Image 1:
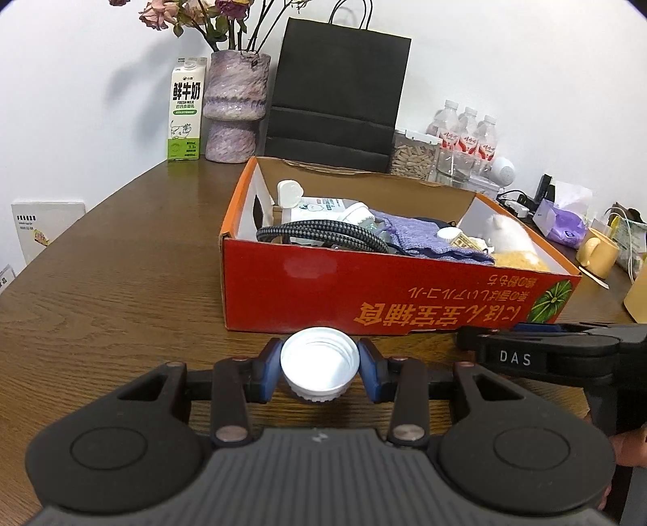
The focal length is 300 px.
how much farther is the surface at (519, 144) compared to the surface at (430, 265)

49.3 centimetres.

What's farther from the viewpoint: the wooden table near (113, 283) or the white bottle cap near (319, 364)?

The wooden table.

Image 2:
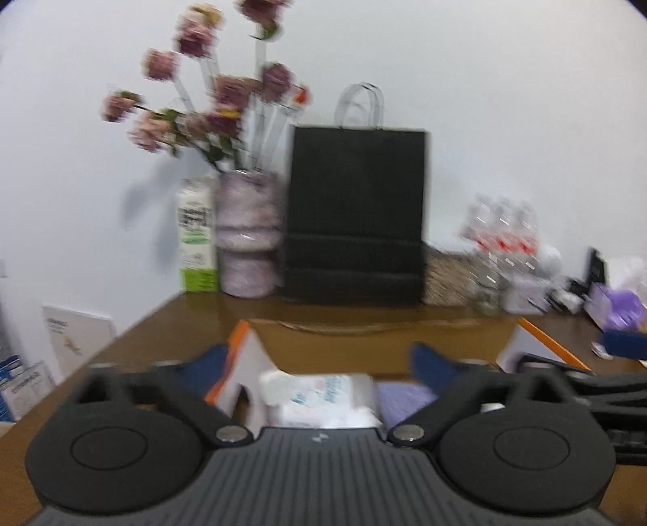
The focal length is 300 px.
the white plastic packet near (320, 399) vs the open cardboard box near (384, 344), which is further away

The open cardboard box.

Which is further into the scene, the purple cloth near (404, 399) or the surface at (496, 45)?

The surface at (496, 45).

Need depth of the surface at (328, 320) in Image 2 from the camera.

49.3 centimetres.

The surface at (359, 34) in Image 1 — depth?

45.7 centimetres.

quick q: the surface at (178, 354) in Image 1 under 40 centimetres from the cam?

Yes.

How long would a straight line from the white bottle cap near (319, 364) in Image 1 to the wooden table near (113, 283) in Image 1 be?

19.6 centimetres.

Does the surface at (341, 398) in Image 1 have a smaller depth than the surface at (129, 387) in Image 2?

No.

